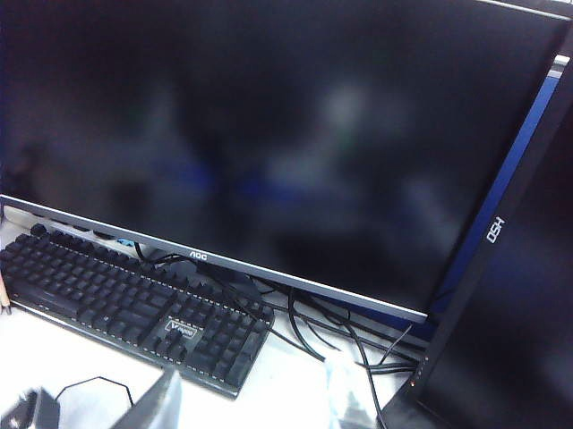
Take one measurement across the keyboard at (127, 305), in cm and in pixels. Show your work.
Actual span: about 13.6 cm
Edges: (111, 346), (146, 263)
Apparent span = sqrt((146 - 111)^2 + (346 - 263)^2) = 90 px
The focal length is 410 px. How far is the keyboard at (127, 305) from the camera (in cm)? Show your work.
Distance = focal length * actual span / apparent span = 410 * 13.6 / 90 = 62.0 cm
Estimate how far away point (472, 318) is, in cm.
45.0
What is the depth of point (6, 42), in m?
0.460
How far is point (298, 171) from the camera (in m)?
0.465
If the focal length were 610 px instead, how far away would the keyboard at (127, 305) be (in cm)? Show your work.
Distance = focal length * actual span / apparent span = 610 * 13.6 / 90 = 92.2 cm
